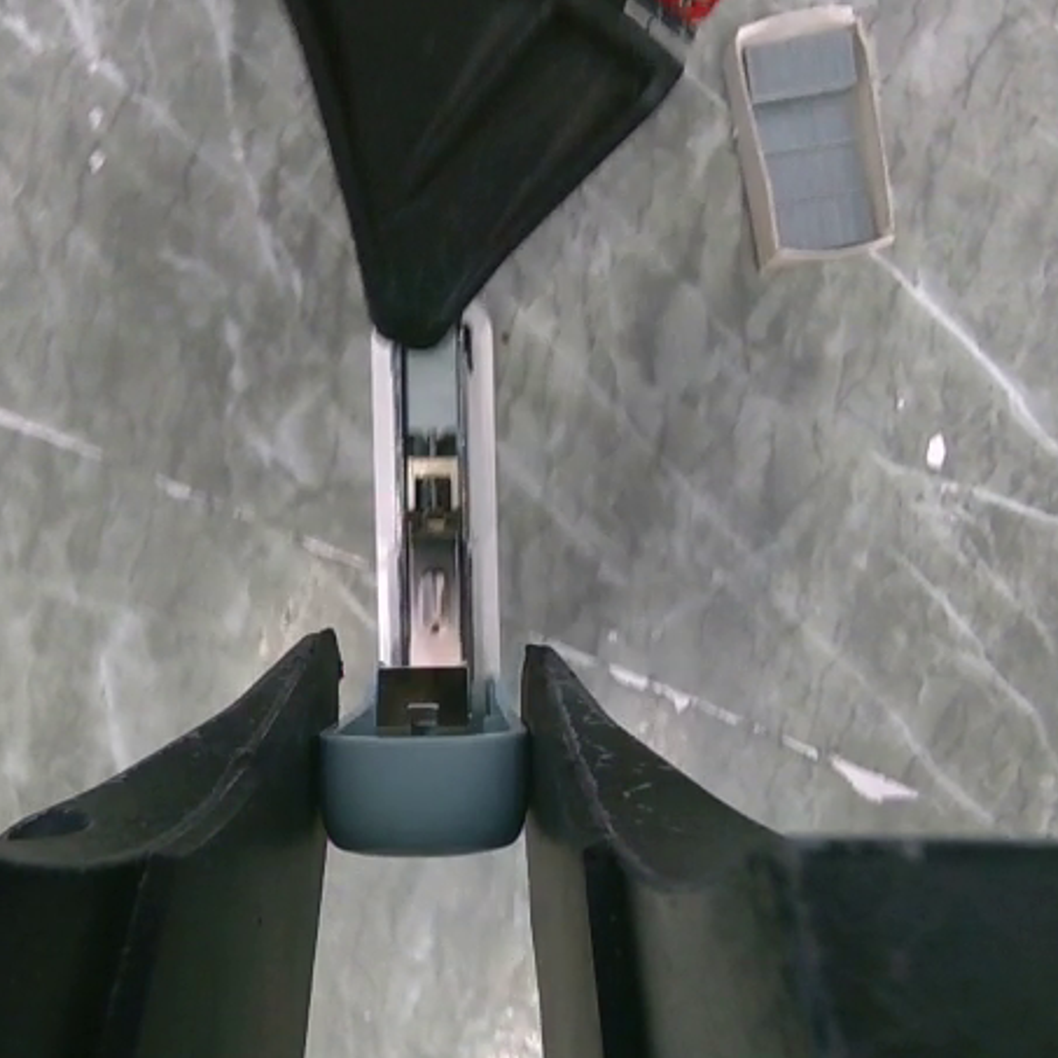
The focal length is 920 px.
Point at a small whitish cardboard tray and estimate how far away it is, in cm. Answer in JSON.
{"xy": [811, 22], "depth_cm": 22.2}
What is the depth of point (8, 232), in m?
0.229
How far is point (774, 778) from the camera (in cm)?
23.6
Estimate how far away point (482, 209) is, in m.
0.171
